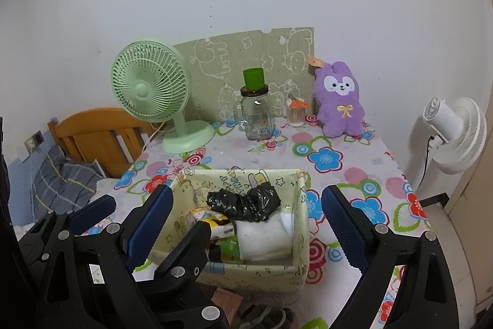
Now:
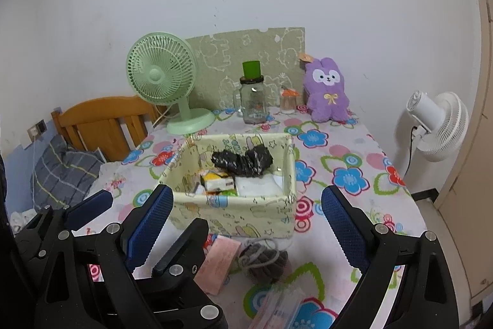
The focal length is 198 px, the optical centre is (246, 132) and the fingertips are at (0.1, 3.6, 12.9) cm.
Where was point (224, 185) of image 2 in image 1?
[223, 232]
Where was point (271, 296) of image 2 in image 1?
out of view
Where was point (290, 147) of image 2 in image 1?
[302, 191]
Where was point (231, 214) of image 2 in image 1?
[231, 278]
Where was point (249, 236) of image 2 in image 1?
[252, 291]
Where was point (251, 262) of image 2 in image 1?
[254, 326]
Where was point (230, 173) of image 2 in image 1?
[229, 217]
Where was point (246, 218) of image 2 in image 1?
[248, 281]
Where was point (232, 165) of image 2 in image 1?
[231, 210]
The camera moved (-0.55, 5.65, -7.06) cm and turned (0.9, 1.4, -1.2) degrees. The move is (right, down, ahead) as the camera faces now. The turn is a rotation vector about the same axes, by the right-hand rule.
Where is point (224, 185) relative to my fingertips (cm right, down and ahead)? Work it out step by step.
Same point in image 1: (223, 232)
Lens distortion: too large to triangulate
Estimated depth ≈ 31.6 cm
Right of the camera ≈ -3.6 cm
Down from the camera ≈ 8.6 cm
Offset = (right, down, depth) - fingertips = (-3.6, 8.6, 31.6) - (0.1, 3.6, 12.9) = (-3.7, 5.0, 18.7) cm
Would closing now pinch that exact spot? no
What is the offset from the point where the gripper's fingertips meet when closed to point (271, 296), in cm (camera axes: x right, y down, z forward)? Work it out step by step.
Same point in image 1: out of view, so can't triangulate
Estimated depth ≈ 18.4 cm
Right of the camera ≈ 3.1 cm
Down from the camera ≈ 20.6 cm
Offset = (right, down, depth) - fingertips = (3.1, 20.6, 18.4) - (0.1, 3.6, 12.9) = (3.0, 17.0, 5.5) cm
Would closing now pinch that exact spot? no
